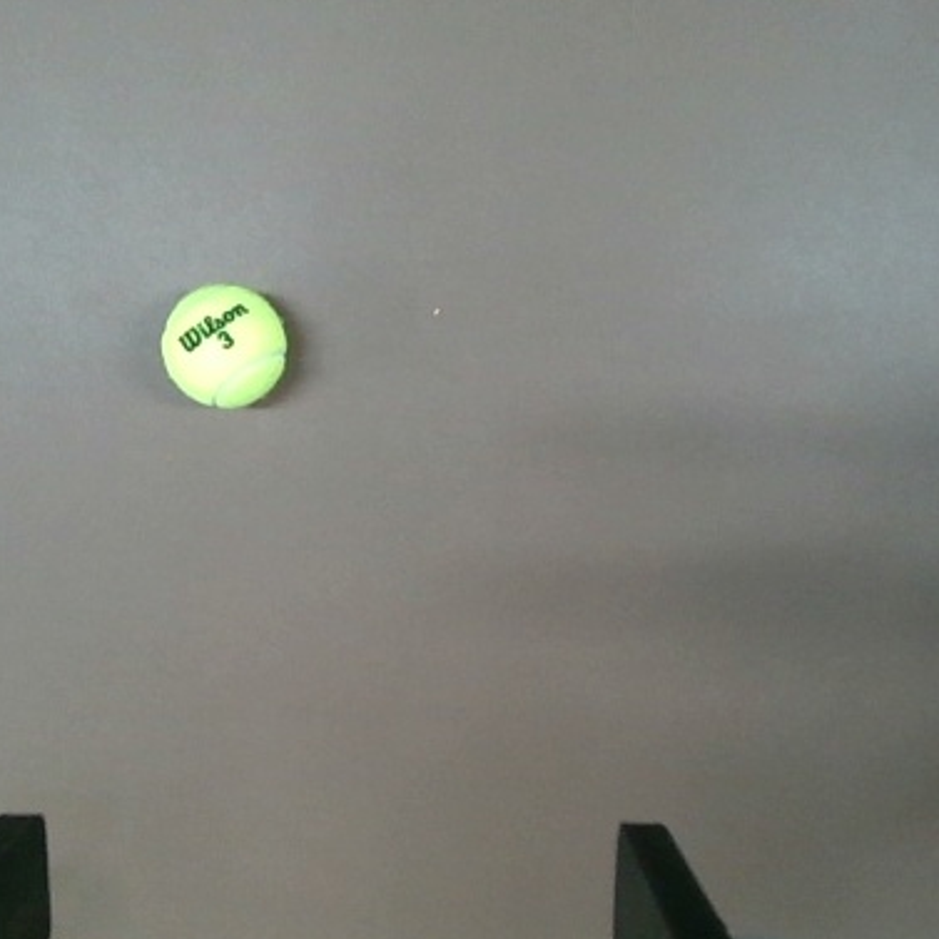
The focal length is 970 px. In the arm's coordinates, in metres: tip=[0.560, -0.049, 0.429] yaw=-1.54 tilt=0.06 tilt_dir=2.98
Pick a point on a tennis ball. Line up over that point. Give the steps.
Tennis ball: at (222, 344)
Going straight down, the gripper lands at: (385, 511)
Error right in the picture ≈ -0.084 m
Error up in the picture ≈ 0.101 m
Picture right, in the arm's axes = (cos(yaw), sin(yaw)) = (cos(-1.54), sin(-1.54)) = (0.031, -1.000)
Picture up, in the arm's axes = (-sin(yaw), cos(yaw)) = (1.000, 0.031)
Move = error right × picture right + error up × picture up = -0.084 × (0.031, -1.000) + 0.101 × (1.000, 0.031) = (0.098, 0.087) m
Target = tip + move = (0.560, -0.049) + (0.098, 0.087) = (0.658, 0.038) m
Length of the move = √(0.098² + 0.087²) = 0.131 m
Already lined up (within 0.02 m)? 0.131 ≥ 0.02, so no
